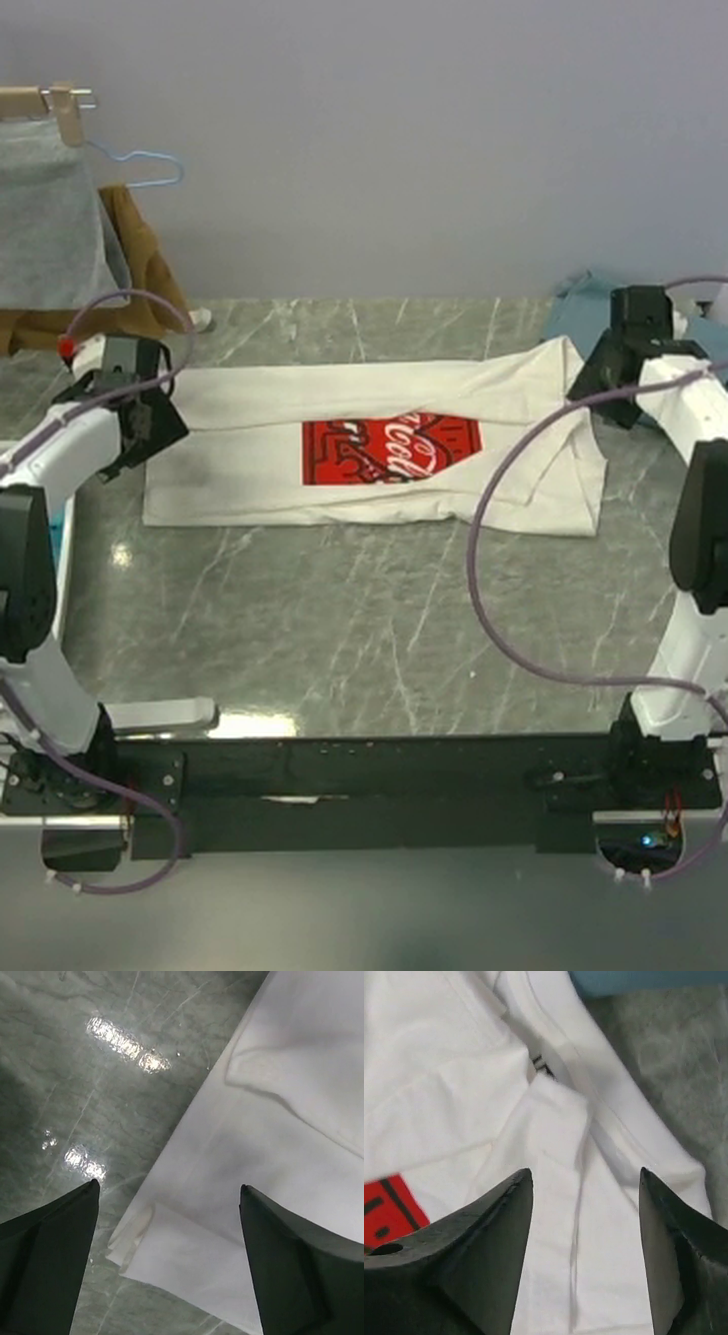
How far are you from the white cloth seen at (581,1193)? Measure from the fingertips. Measure in centimetres.
=> 8.9cm.
